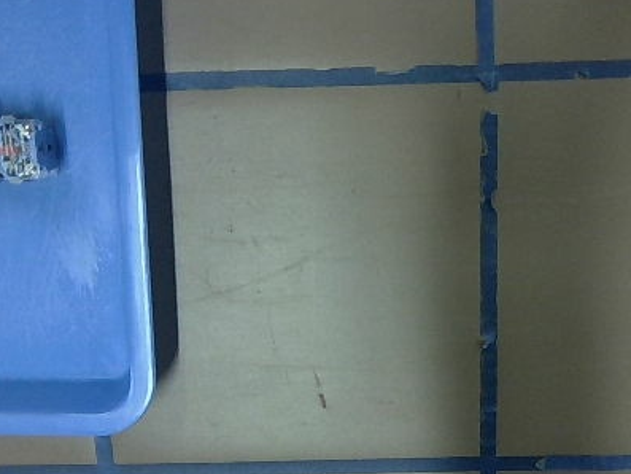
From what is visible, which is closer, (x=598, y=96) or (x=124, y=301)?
(x=598, y=96)

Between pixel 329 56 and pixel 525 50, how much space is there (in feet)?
0.357

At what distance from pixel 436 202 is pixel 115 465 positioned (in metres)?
0.259

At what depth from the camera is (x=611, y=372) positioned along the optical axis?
43.2 cm

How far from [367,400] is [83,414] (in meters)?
0.167

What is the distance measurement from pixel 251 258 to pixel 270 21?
0.442 ft

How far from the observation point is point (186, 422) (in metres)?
0.462

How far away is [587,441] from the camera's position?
0.441m

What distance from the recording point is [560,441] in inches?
17.42

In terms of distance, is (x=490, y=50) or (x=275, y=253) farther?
(x=275, y=253)

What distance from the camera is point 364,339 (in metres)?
0.443

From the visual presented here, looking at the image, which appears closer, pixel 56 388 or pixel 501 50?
pixel 501 50

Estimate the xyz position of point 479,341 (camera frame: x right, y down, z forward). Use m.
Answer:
(0.099, 0.063, 0.436)

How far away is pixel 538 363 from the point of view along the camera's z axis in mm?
435

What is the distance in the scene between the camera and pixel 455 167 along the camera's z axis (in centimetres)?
42.0

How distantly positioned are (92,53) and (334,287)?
0.190 m

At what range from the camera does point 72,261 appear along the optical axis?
1.480 ft

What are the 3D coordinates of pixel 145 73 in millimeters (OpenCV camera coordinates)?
(-95, -91, 427)

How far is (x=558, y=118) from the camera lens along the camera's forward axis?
0.410 m

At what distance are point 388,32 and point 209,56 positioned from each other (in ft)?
0.332

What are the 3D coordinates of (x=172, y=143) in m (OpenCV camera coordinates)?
(-0.081, -0.053, 0.433)
